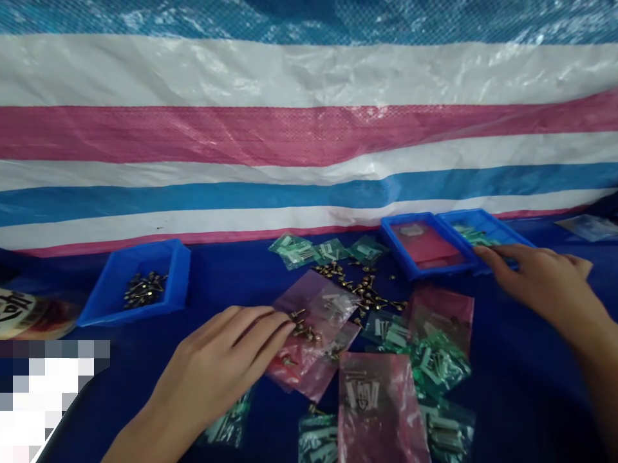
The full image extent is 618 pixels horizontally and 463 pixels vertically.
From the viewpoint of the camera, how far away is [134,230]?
0.40 meters

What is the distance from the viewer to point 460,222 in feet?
1.22

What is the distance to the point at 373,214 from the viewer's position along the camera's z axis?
357 mm

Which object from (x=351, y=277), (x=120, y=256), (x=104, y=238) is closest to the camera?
(x=351, y=277)

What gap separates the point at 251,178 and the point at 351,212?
0.594ft

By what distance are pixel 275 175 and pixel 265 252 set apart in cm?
18.9

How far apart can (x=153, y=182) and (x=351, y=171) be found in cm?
28.0

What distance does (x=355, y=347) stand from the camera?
242 mm

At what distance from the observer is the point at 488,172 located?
0.998ft

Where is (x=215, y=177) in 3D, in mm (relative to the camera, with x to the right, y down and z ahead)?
(-127, -98, 290)

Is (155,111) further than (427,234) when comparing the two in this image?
No

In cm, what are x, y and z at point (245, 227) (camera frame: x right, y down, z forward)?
(-12.1, -1.1, 40.4)

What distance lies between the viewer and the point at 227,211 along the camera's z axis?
0.39m

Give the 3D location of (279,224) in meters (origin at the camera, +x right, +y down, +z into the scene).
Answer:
(-0.055, -0.018, 0.396)

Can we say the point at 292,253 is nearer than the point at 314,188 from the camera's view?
No

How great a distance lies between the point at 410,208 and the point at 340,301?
256 mm

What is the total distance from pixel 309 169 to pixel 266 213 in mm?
164

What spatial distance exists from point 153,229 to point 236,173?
252mm

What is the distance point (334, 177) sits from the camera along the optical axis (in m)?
0.27

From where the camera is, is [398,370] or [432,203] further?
[432,203]

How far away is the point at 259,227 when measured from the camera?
404mm

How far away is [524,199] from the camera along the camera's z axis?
0.36 meters

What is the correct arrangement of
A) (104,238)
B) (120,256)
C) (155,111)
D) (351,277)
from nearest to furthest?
(155,111), (351,277), (120,256), (104,238)
